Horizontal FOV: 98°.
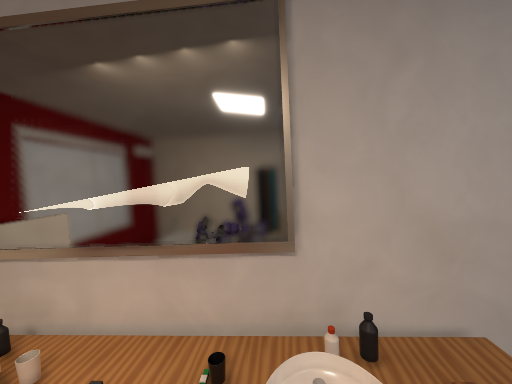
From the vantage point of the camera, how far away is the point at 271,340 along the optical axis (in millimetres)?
1031

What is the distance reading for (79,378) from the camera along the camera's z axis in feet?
2.888

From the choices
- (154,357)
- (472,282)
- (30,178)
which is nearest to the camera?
(154,357)

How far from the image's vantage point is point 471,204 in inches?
40.26

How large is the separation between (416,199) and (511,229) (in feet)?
1.441

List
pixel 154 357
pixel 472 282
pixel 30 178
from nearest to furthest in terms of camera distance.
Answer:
pixel 154 357 → pixel 472 282 → pixel 30 178

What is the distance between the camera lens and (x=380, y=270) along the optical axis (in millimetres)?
1075

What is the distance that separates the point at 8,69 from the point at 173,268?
50.60 inches

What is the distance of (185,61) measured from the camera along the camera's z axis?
1037 millimetres

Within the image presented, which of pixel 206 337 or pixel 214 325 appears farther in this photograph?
pixel 214 325

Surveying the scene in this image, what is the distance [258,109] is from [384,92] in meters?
0.580

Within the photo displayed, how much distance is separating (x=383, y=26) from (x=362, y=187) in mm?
726

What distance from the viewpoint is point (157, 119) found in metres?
1.066

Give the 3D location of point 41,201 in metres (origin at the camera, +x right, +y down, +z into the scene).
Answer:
(-1.098, 0.049, 1.142)

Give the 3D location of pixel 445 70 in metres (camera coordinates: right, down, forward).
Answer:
(0.843, -0.541, 0.992)

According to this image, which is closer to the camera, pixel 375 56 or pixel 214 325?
pixel 375 56

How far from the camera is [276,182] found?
3.425ft

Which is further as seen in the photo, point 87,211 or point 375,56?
point 87,211

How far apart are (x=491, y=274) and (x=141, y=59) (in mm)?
1922

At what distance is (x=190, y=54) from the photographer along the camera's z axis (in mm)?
1033

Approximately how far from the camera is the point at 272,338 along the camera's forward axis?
1.043m

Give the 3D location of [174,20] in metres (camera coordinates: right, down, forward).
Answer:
(-0.376, -0.791, 1.028)

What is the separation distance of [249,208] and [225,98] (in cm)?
52.5
